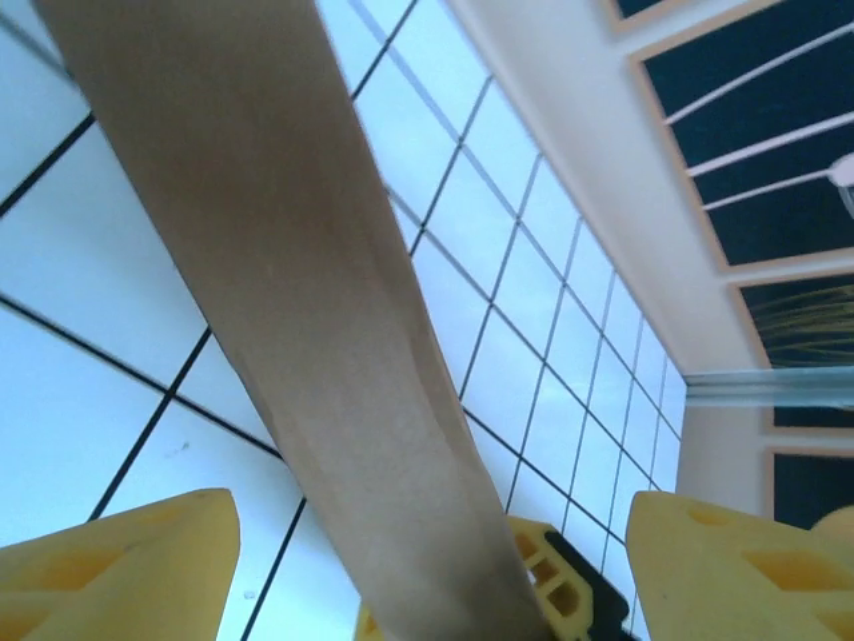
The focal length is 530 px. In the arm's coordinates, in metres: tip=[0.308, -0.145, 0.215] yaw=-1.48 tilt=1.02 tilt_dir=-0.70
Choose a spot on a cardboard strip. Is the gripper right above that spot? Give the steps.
Cardboard strip: at (308, 267)
Spot straight below the gripper: (71, 460)
Error right in the image ≈ -0.004 m
Error up in the image ≈ 0.051 m
Image right, in the arm's axes = (cos(yaw), sin(yaw)) = (cos(-1.48), sin(-1.48)) = (0.091, -0.996)
Image up, in the arm's axes = (-sin(yaw), cos(yaw)) = (0.996, 0.091)
Move = error right * image right + error up * image up = -0.004 * (0.091, -0.996) + 0.051 * (0.996, 0.091) = (0.050, 0.009) m
Goal = tip + move = (0.308, -0.145) + (0.050, 0.009) = (0.358, -0.136) m
Distance to move = sqrt(0.050^2 + 0.009^2) = 0.051 m
Lined up (within 0.02 m)? 0.051 >= 0.02, so no
